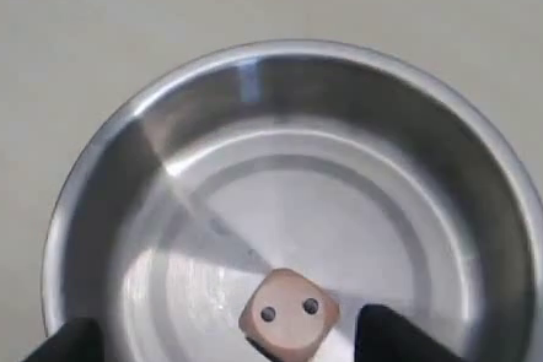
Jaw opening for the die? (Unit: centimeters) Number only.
2.9
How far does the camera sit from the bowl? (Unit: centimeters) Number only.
26.4
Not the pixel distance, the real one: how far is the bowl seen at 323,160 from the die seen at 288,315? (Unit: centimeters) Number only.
8.1
